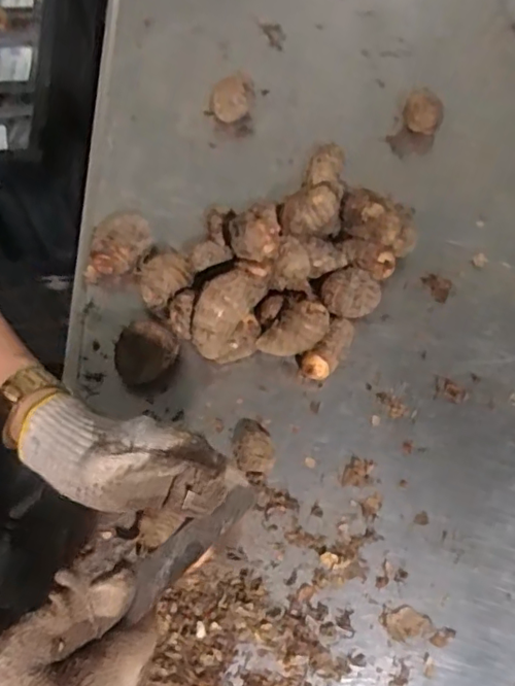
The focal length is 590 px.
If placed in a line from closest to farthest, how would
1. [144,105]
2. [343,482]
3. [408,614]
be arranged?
1. [408,614]
2. [343,482]
3. [144,105]

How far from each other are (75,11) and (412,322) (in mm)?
734

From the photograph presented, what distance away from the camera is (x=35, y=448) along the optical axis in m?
0.335

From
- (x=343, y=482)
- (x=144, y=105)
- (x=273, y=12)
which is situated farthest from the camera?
(x=273, y=12)

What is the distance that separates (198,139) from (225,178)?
0.058 metres

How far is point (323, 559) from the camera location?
51.0 centimetres

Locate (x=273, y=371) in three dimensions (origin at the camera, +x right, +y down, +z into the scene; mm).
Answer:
(16, 35, 600)

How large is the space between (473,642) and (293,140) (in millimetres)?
571

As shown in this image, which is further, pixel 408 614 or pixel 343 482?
pixel 343 482

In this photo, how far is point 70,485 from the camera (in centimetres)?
32.4

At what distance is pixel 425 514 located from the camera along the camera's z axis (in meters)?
0.532

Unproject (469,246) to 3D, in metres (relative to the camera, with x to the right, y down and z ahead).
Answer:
(0.231, -0.096, 0.673)

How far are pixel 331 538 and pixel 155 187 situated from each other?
426 mm

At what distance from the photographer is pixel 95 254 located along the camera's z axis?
60.8 cm

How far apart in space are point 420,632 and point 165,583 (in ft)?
0.961

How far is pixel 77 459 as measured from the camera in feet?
1.069

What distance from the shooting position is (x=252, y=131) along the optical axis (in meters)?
0.731

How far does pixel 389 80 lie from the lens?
774 millimetres

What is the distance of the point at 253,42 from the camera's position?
0.793 meters

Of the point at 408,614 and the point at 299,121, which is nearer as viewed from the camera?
the point at 408,614

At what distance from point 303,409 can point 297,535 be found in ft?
0.409

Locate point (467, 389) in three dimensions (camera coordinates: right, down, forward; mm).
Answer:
(209, 53, 588)
